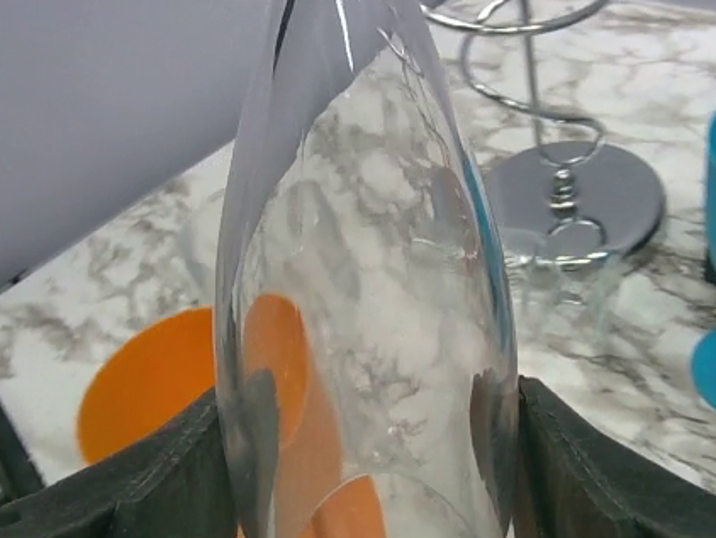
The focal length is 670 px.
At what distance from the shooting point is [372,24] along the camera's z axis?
86 millimetres

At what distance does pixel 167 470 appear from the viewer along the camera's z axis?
9.7 centimetres

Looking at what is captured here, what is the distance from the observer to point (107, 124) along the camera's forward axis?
2.250 ft

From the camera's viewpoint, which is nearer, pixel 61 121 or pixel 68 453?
pixel 68 453

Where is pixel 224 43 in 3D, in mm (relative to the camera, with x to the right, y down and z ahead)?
(-138, -235, 723)

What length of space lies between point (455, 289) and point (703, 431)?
0.323 meters

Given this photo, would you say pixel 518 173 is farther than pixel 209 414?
Yes

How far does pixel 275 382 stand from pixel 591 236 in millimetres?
392

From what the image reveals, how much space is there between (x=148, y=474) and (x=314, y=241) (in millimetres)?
40

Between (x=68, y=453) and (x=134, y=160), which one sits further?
(x=134, y=160)

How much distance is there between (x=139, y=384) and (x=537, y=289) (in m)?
0.279

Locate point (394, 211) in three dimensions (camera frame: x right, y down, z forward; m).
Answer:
(0.005, -0.008, 0.090)

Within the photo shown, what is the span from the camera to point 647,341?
40.1cm

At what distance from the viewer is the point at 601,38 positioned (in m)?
0.669

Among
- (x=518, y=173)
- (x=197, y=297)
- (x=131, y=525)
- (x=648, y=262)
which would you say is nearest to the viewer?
(x=131, y=525)

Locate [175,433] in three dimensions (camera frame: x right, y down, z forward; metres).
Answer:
(-0.030, 0.027, 0.112)

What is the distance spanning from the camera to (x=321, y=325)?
0.094 metres

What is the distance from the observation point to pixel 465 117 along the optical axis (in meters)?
0.630

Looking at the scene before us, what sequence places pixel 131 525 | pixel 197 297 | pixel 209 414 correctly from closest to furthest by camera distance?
pixel 131 525
pixel 209 414
pixel 197 297

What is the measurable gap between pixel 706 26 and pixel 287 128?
682mm

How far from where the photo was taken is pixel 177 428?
0.115 meters

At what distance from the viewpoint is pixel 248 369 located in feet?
0.337

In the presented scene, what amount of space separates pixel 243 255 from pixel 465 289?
0.032 meters
